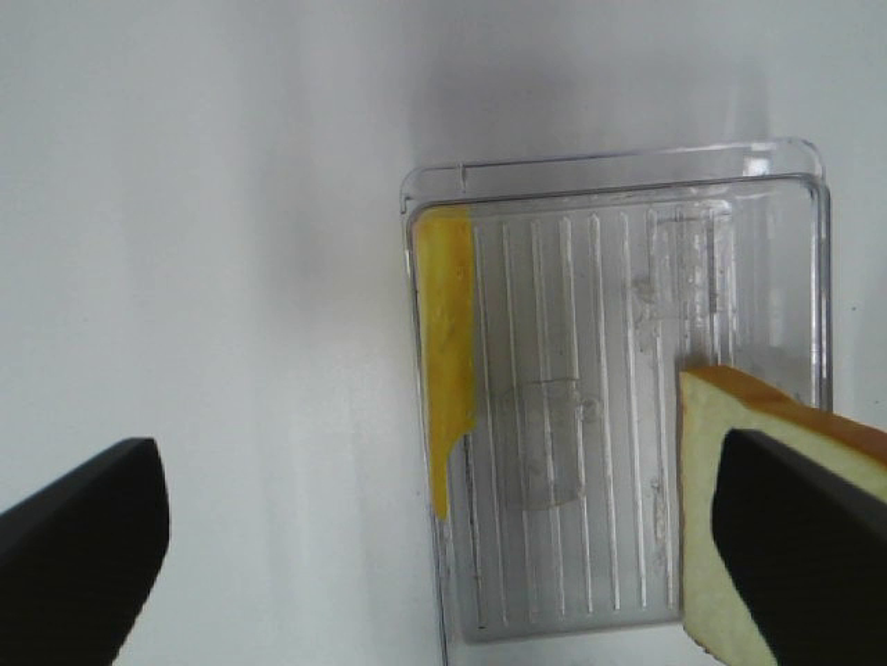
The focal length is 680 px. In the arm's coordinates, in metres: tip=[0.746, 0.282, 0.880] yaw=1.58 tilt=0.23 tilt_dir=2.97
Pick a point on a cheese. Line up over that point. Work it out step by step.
Cheese: pixel (446, 348)
Going straight down, the gripper lands at: (418, 329)
Error right in the image ~ 0.010 m
Error up in the image ~ -0.002 m
Image right, in the arm's axes = (cos(yaw), sin(yaw)) = (cos(1.58), sin(1.58)) = (-0.009, 1.000)
Image up, in the arm's axes = (-sin(yaw), cos(yaw)) = (-1.000, -0.009)
Move = error right * image right + error up * image up = 0.010 * (-0.009, 1.000) + (-0.002) * (-1.000, -0.009) = (0.002, 0.010) m
Target = tip + move = (0.746, 0.282) + (0.002, 0.010) = (0.748, 0.292) m
Distance to move = sqrt(0.002**2 + 0.010**2) = 0.010 m
Already lined up (within 0.02 m)? 0.010 < 0.02, so yes
